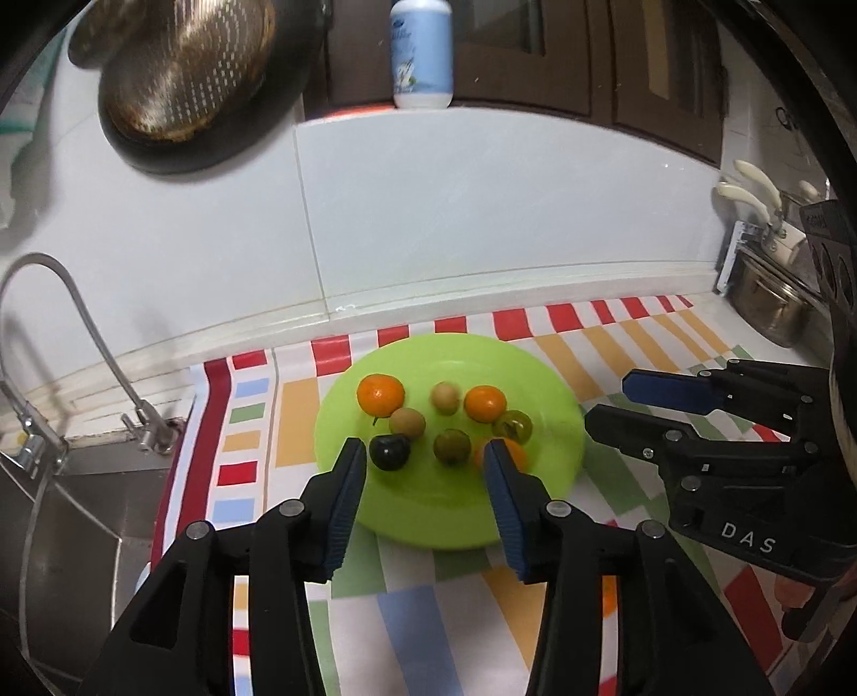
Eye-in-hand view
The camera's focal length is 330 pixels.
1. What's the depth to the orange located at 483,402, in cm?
About 25.8 centimeters.
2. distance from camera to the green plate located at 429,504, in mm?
Around 214 millimeters.
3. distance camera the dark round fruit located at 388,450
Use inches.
9.0 inches, roughly.
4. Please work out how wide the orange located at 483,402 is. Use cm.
I'd say 3.4 centimeters.
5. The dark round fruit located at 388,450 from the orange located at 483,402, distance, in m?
I get 0.084 meters.
